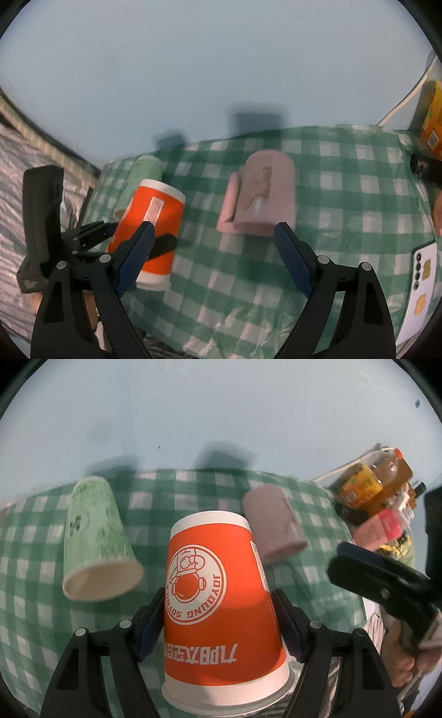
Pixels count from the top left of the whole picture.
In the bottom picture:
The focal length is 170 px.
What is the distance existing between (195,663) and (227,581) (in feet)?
0.148

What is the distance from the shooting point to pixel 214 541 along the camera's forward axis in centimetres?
9.5

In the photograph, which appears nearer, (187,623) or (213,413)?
(187,623)

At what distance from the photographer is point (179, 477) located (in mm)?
262

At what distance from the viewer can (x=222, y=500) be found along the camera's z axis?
0.267 m

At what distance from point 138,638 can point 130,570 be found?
99mm

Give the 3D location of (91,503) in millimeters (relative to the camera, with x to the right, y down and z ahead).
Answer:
(-130, -42, 132)

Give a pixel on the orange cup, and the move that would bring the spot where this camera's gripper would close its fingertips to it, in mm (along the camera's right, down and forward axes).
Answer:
[218,597], offset (0, -10, -51)

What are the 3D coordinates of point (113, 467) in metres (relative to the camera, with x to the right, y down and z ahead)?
(-0.172, -0.126, 0.216)

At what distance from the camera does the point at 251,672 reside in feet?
0.199

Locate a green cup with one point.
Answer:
[97,541]

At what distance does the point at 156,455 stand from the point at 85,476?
0.132 meters

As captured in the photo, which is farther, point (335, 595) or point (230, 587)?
point (335, 595)

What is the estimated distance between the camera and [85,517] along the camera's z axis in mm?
119

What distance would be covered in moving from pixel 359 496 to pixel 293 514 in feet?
1.101

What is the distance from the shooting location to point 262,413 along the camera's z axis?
0.190 meters

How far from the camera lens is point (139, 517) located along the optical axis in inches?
8.42

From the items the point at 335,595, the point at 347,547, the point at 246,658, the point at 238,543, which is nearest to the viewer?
the point at 246,658

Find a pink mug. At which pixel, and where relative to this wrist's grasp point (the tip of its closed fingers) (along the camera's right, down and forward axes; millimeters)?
(273,527), offset (64, -55, 63)

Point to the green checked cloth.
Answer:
[41, 536]

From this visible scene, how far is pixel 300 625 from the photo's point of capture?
7.0cm
